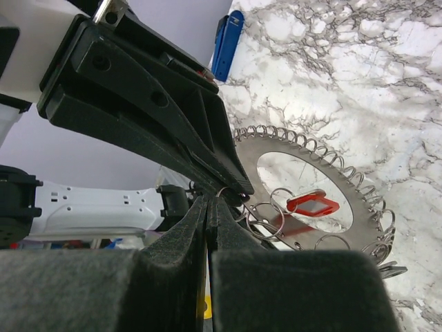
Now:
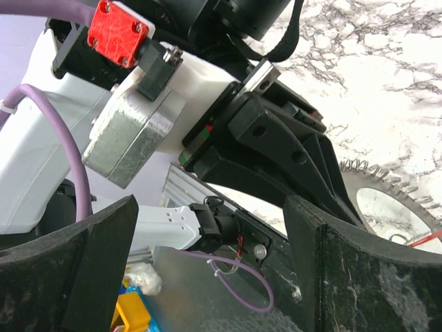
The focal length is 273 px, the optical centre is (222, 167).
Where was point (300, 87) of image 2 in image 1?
[290, 75]
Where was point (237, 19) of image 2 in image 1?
out of view
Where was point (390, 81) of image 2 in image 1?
[379, 75]
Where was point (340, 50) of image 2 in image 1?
[334, 37]
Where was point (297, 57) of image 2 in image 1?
[292, 41]
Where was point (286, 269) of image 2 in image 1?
hidden
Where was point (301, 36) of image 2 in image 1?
[299, 19]
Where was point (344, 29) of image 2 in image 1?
[342, 13]
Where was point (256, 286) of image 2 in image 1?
hidden
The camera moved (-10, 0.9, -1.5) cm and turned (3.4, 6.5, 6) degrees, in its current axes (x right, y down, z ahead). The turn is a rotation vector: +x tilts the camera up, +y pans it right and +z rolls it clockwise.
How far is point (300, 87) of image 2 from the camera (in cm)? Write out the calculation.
Same point in image 1: (290, 75)
Lens distortion: small
Without the rotation = (290, 75) rotated by (-3.4, -6.5, -6) degrees = (248, 90)
Parallax in x = 248 − 300 = -52 px
Pixels from centre = 248 − 222 = 26 px
Depth = (focal length × move right − pixels from centre × move ahead) ÷ parallax = (273 × (-10) − 26 × (-1.5)) ÷ (-52) = (-2730 − (-39)) ÷ (-52) = -2691 ÷ (-52) = 51.8 cm
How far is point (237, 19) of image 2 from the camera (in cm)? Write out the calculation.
Same point in image 1: out of view, so can't triangulate
Estimated depth ≈ 18.4 cm
